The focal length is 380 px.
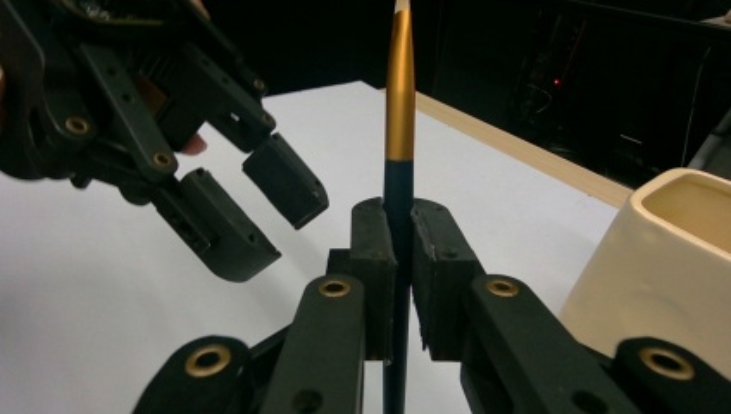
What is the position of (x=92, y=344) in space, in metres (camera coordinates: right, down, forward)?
(-0.163, 0.082, 0.223)

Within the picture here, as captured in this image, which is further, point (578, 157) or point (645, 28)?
point (578, 157)

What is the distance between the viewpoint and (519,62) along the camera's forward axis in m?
1.473

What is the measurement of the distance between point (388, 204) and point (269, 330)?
0.182 meters

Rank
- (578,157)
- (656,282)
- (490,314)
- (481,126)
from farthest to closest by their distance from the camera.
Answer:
(578,157) > (481,126) > (656,282) > (490,314)

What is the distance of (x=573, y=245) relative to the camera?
0.329 m

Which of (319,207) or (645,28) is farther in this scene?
(645,28)

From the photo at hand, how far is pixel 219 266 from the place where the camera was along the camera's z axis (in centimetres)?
13.1

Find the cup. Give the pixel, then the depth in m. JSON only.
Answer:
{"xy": [681, 250], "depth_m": 0.169}

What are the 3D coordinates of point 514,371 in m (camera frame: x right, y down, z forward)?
(0.021, 0.023, 0.051)

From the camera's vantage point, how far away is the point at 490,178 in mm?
414

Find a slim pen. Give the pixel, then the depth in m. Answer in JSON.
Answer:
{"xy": [399, 111], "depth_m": 0.088}

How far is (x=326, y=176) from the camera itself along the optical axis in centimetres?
39.1

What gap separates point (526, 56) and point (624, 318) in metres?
1.501

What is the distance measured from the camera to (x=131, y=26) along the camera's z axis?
4.91 inches

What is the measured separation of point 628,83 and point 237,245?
74.68 inches

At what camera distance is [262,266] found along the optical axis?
0.133 metres

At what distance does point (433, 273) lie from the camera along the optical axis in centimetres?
7.4

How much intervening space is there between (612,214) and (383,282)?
0.390 m
